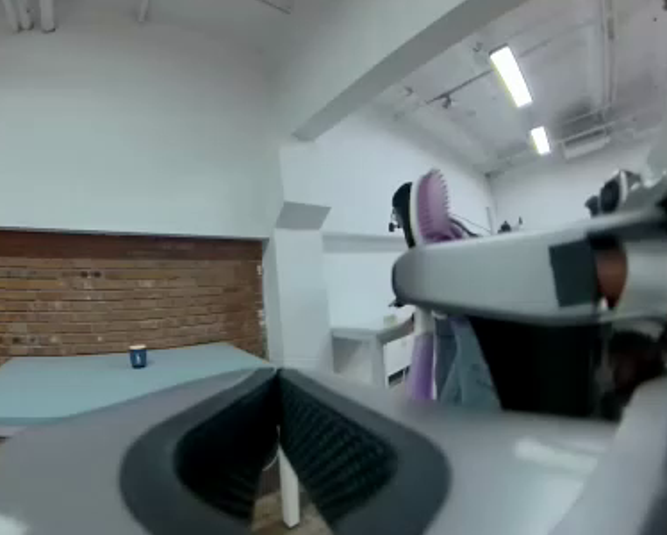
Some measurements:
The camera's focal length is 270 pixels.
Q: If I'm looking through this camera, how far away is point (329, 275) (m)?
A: About 2.234 m
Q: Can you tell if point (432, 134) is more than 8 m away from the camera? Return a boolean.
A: False
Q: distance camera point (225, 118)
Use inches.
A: About 62.1 in
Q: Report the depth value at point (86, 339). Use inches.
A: About 39.9 in
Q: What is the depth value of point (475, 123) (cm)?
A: About 384.8 cm
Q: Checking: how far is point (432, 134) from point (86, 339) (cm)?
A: About 480.1 cm
